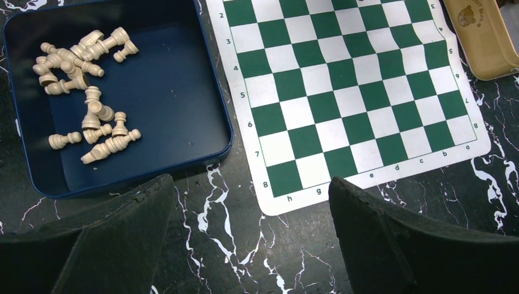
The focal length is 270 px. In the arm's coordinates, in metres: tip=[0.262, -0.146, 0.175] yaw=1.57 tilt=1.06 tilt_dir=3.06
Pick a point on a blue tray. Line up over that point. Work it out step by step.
Blue tray: at (161, 87)
Spot straight below the gripper: (232, 189)
Gap right in the image ≈ -0.087 m
Gap up in the image ≈ 0.119 m
Image right, in the arm's axes = (cos(yaw), sin(yaw)) = (cos(1.57), sin(1.57)) = (0.001, 1.000)
Image up, in the arm's axes = (-sin(yaw), cos(yaw)) = (-1.000, 0.001)
Move = gap right · image right + gap up · image up = -0.087 · (0.001, 1.000) + 0.119 · (-1.000, 0.001) = (-0.119, -0.087) m
New position = tip + move = (0.262, -0.146) + (-0.119, -0.087) = (0.143, -0.233) m
Distance to move = √((-0.119)² + (-0.087)²) = 0.147 m
Lined up to begin with (within 0.02 m)? 0.147 ≥ 0.02, so no
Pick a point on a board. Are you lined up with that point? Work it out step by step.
Board: at (357, 109)
Spot straight below the gripper: (232, 189)
Gap right in the image ≈ 0.160 m
Gap up in the image ≈ 0.103 m
Image right, in the arm's axes = (cos(yaw), sin(yaw)) = (cos(1.57), sin(1.57)) = (0.001, 1.000)
Image up, in the arm's axes = (-sin(yaw), cos(yaw)) = (-1.000, 0.001)
Move = gap right · image right + gap up · image up = 0.160 · (0.001, 1.000) + 0.103 · (-1.000, 0.001) = (-0.103, 0.160) m
New position = tip + move = (0.262, -0.146) + (-0.103, 0.160) = (0.159, 0.014) m
Distance to move = √((-0.103)² + 0.160²) = 0.190 m
Lined up (within 0.02 m)? 0.190 ≥ 0.02, so no
